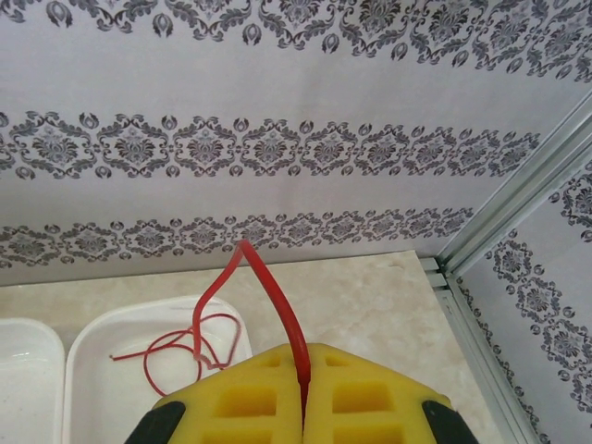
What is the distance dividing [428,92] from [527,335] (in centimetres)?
37.0

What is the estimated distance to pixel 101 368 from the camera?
0.370 metres

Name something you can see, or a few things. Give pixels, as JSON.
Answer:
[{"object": "red cable", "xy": [274, 295]}]

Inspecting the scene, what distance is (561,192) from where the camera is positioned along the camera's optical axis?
437mm

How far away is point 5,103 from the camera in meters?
0.254

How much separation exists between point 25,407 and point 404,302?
0.451m

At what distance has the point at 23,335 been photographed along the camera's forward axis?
343 mm

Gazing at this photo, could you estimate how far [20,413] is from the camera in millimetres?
342

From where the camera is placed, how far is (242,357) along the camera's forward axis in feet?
1.242

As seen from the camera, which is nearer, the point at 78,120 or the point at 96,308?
the point at 78,120

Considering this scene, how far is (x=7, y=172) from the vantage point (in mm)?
299

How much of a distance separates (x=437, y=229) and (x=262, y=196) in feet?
0.949

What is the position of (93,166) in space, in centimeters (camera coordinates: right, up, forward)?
(-17.6, 5.2, 31.4)

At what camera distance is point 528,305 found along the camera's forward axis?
19.20 inches

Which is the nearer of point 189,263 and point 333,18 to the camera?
point 333,18

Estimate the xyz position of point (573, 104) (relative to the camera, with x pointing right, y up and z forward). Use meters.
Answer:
(0.294, 0.129, 0.381)

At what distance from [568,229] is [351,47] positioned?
1.154 feet

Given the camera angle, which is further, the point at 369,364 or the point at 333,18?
the point at 333,18
